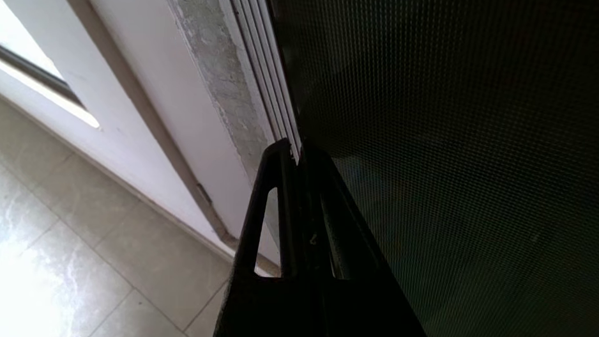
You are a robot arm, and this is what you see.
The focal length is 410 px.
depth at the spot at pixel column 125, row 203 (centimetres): 179.3
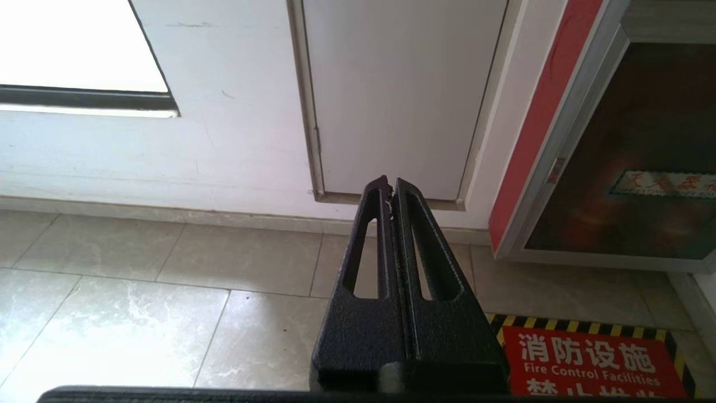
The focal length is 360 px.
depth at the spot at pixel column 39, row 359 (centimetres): 117.1
